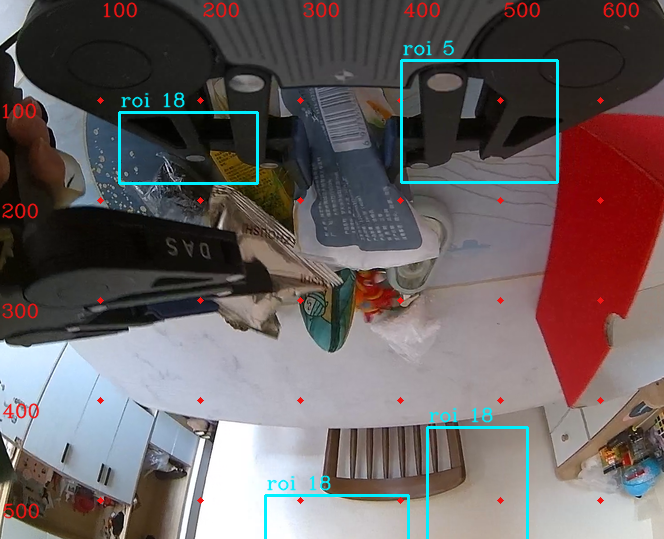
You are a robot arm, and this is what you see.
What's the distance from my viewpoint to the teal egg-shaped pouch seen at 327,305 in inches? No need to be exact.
roughly 9in
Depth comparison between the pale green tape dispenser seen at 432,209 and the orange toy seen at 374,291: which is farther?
the orange toy
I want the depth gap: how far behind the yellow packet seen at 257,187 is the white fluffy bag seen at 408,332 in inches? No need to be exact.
roughly 3in
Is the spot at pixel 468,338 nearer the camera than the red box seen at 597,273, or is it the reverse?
the red box seen at 597,273
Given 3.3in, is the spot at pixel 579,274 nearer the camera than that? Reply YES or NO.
NO
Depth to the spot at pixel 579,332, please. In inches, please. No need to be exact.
roughly 8in
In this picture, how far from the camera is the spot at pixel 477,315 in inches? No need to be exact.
roughly 12in
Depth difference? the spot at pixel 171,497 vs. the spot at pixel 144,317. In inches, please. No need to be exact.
roughly 82in
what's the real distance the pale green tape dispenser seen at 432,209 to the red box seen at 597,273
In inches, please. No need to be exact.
roughly 5in
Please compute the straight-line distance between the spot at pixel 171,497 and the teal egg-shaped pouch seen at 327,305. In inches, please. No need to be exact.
roughly 126in
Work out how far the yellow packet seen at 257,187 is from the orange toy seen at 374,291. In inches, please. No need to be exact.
roughly 5in
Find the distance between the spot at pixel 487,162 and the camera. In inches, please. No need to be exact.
roughly 8in
